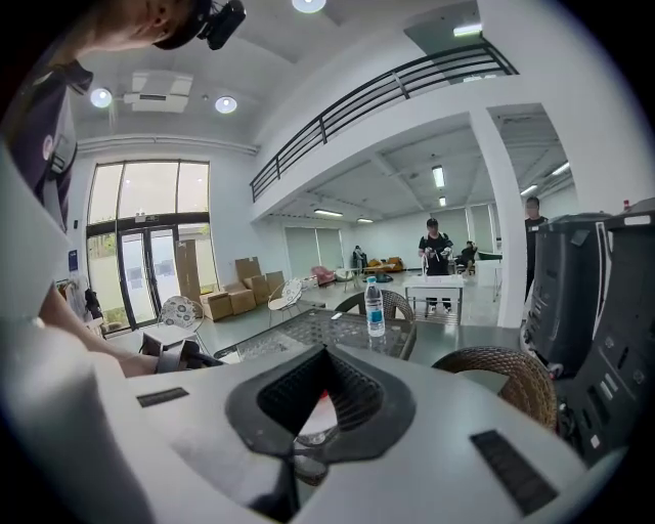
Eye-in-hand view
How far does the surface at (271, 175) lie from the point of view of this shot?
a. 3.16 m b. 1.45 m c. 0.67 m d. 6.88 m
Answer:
a
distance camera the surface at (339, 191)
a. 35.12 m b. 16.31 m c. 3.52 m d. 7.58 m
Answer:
c
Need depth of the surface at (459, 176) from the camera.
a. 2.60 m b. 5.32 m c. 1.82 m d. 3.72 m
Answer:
a
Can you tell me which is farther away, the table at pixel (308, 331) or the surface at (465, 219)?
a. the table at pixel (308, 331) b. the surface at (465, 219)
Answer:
b
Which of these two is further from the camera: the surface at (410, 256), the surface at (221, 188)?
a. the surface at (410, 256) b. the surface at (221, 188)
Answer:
a
